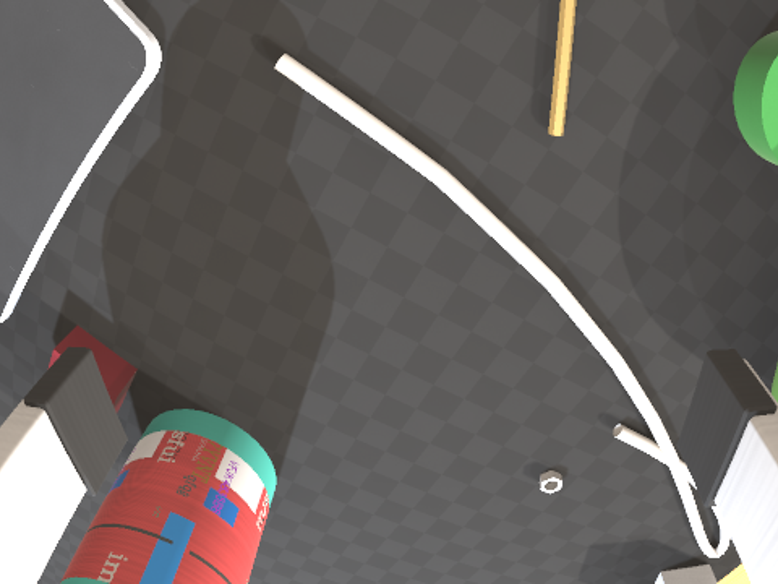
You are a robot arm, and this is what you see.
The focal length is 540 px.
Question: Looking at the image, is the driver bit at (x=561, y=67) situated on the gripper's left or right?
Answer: Right

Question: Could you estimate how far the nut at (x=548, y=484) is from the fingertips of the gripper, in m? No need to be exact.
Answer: 0.17 metres

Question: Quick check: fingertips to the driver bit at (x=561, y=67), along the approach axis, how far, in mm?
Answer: 98 millimetres

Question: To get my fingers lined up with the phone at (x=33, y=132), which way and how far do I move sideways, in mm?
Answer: 143 millimetres left

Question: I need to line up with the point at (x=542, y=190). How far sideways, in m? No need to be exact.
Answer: 0.04 metres right

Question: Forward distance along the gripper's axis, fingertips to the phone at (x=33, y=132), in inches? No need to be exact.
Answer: 4 inches

